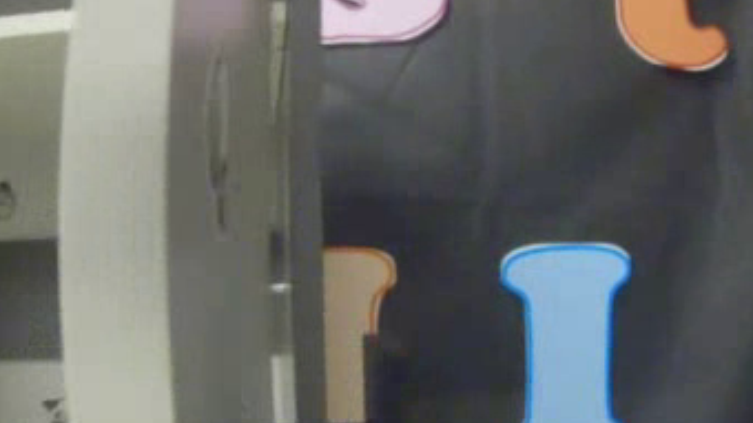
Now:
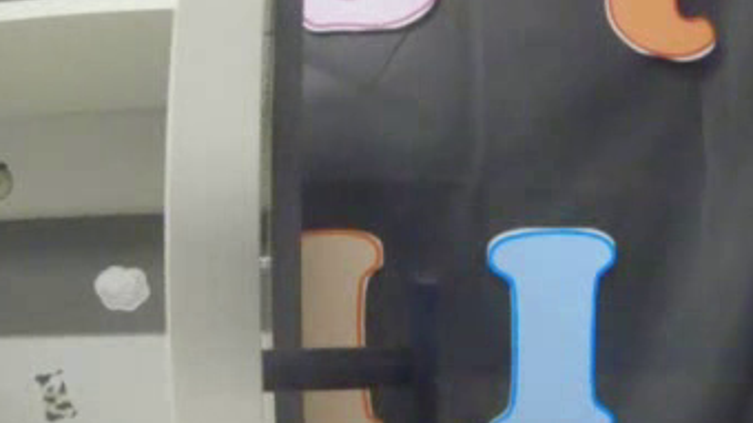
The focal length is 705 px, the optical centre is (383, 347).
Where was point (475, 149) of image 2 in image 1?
[486, 163]
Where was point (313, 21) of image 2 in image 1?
[325, 33]
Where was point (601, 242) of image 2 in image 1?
[615, 257]
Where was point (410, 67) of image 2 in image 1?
[420, 80]
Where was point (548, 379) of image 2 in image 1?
[562, 396]
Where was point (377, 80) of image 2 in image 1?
[387, 94]
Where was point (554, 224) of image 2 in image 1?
[568, 240]
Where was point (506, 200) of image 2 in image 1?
[519, 216]
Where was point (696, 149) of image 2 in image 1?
[709, 161]
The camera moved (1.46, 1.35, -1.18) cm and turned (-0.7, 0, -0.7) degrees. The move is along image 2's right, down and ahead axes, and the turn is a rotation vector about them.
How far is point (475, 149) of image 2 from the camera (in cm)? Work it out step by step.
Match in image 1: (486, 163)
Lens distortion: too large to triangulate
Depth ≈ 75.4 cm
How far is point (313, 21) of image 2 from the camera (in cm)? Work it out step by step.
Match in image 1: (325, 33)
Lens distortion: too large to triangulate
Depth ≈ 71.5 cm
